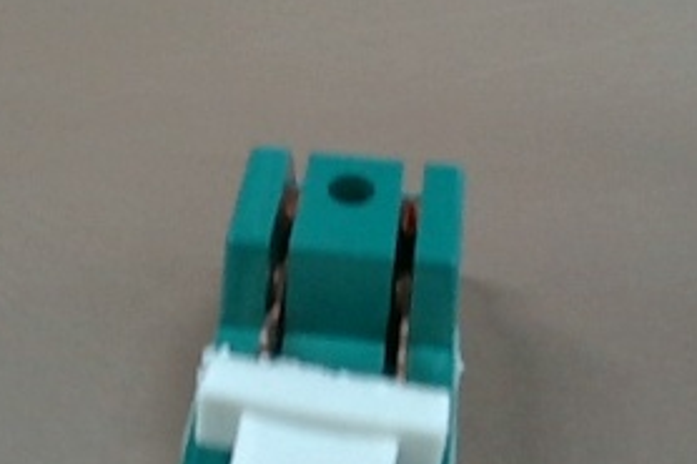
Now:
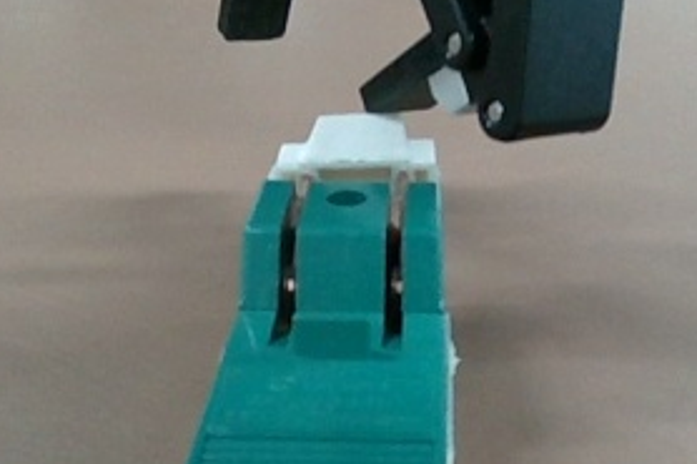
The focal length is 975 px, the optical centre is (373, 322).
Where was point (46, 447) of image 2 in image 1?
[6, 436]
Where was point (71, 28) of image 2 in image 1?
out of view
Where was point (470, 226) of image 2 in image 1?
[489, 128]
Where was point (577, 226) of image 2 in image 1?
[611, 137]
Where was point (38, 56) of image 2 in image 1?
out of view
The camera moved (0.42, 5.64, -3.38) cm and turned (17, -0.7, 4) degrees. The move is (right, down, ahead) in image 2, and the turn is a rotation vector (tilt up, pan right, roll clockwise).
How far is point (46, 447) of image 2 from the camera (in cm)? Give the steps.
Same point in image 1: (6, 436)
Lens distortion: small
Without the rotation = (6, 436) rotated by (-17, 0.7, -4) degrees = (8, 776)
Parallax in y = 776 − 447 = 329 px
Pixels from centre = 776 − 322 = 454 px
Depth = (focal length × move down − pixels from centre × move ahead) / parallax = (975 × 5.64 − 454 × (-3.38)) / 329 = (5499 − (-1534.52)) / 329 = 7033.52 / 329 = 21.4 cm
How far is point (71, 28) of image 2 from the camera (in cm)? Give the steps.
Same point in image 1: out of view, so can't triangulate
Estimated depth ≈ 55.4 cm
